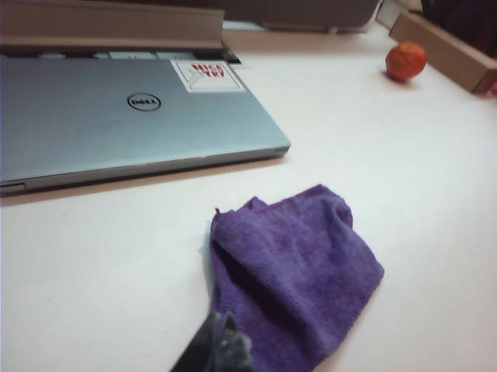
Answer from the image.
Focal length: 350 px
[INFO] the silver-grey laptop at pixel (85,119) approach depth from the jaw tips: 31.5 cm
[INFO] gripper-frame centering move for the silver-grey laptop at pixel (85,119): Left 18.2 cm, down 4.6 cm
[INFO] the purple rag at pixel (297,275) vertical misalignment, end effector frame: Down 14.5 cm
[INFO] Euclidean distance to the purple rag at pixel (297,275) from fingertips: 23.2 cm
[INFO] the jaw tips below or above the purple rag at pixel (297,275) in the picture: Below
